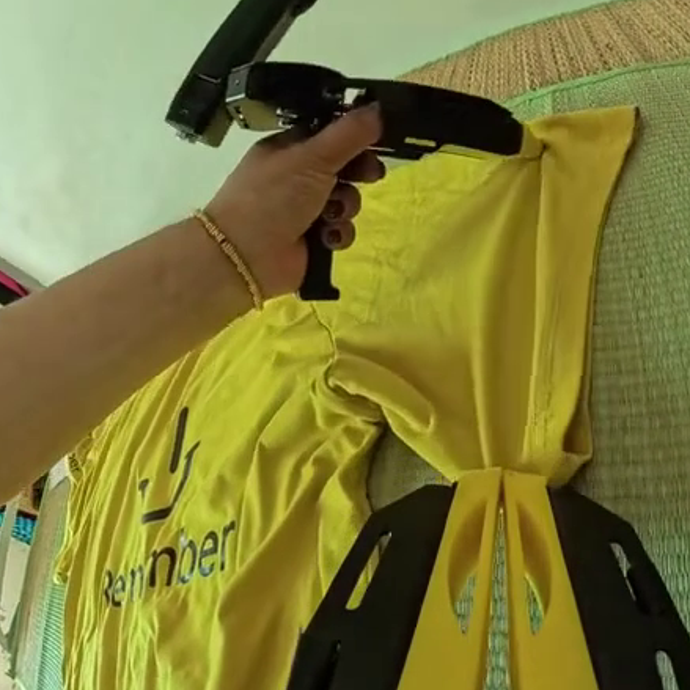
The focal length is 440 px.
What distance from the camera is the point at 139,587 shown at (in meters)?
0.43

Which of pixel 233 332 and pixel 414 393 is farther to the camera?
pixel 233 332

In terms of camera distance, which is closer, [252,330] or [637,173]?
[637,173]

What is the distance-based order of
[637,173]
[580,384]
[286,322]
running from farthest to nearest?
[286,322], [637,173], [580,384]

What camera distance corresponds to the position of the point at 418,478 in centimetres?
23.2

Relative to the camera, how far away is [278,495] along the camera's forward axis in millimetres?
305

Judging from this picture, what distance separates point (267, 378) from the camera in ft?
1.34

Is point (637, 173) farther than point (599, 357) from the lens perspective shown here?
Yes

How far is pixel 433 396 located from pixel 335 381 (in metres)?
0.08

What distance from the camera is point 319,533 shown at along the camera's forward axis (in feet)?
0.83

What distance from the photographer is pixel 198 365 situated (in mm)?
561

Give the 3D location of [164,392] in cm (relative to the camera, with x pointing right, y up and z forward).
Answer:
(-24.7, -5.0, 59.9)

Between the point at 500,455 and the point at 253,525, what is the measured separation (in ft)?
0.64

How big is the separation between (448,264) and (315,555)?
215 mm

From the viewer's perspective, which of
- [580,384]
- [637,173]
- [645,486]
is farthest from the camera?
[637,173]

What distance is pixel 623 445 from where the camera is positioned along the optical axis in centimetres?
16.1

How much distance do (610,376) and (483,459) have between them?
7.5 centimetres

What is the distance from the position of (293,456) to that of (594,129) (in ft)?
1.10

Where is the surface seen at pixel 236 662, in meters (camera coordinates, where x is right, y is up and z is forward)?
(-0.086, -0.192, 0.239)

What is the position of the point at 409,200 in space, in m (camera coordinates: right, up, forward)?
(0.053, 0.136, 0.414)

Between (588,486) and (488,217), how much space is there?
0.722 feet

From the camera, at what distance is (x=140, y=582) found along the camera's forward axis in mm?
429

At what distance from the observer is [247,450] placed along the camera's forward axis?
37.5 cm
